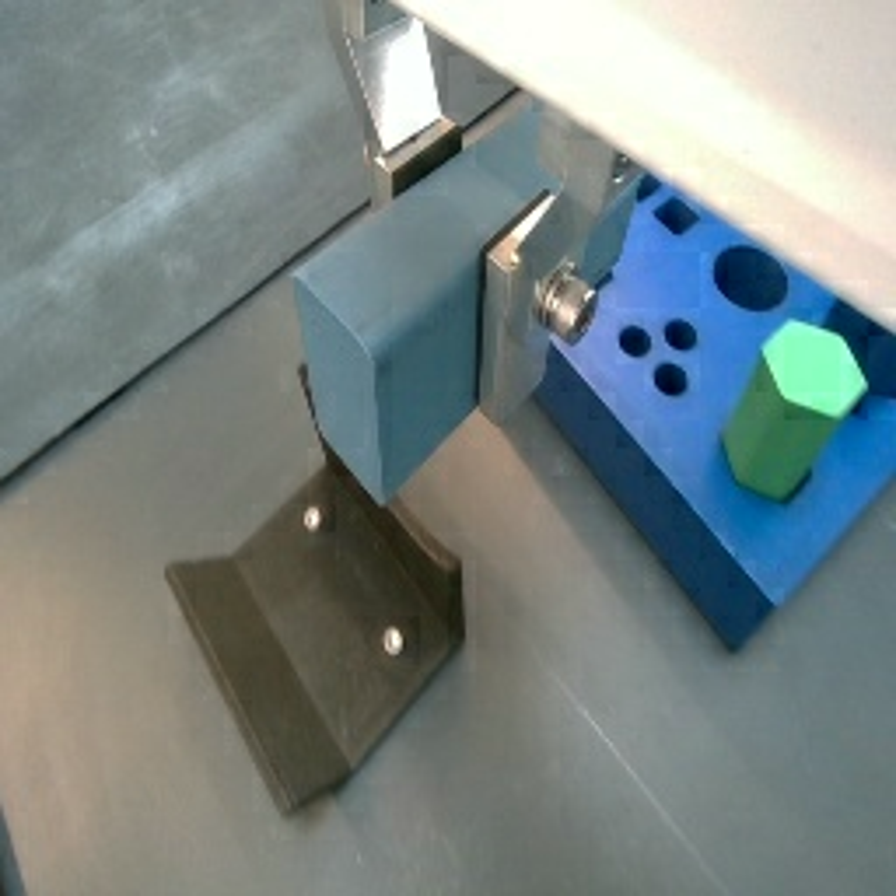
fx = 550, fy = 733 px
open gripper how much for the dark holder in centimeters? 11.4
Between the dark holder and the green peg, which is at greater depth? dark holder
